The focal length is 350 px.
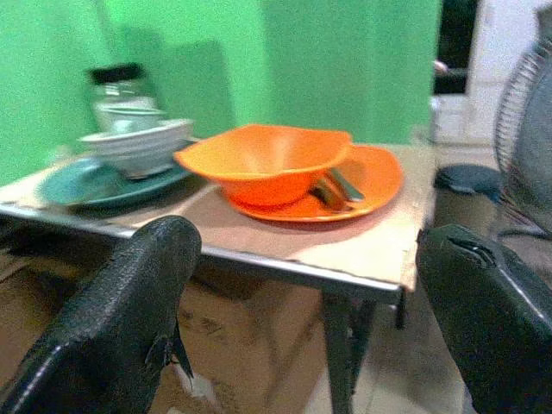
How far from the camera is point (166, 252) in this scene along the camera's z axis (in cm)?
7.8

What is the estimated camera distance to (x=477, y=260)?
0.07 meters

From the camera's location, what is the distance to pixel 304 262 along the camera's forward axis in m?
0.30

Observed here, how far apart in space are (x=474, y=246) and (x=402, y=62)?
456mm

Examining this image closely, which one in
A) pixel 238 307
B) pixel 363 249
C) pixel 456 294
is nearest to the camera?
pixel 456 294

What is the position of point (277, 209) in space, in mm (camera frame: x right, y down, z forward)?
(-2, 2, 373)

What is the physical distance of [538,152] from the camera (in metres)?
0.60

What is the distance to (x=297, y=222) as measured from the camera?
0.36 metres

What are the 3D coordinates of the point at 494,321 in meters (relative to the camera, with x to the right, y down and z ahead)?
(0.042, 0.022, 0.068)

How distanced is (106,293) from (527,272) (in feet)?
0.26

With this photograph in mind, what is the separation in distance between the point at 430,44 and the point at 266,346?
521 millimetres

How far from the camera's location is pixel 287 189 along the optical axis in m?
0.35

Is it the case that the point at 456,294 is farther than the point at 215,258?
No

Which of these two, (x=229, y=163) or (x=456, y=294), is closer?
(x=456, y=294)

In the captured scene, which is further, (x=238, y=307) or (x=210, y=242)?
(x=238, y=307)

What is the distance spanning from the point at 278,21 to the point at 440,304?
52.4 cm

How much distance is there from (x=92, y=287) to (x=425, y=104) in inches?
19.86

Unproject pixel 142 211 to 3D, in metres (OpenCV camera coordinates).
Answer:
(-0.161, 0.005, 0.415)

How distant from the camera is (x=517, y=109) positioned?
627 millimetres

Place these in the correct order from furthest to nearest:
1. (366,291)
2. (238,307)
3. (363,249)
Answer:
(238,307), (363,249), (366,291)

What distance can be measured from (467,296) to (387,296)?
19.3cm

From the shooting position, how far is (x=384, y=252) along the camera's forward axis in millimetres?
305

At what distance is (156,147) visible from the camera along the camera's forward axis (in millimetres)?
453
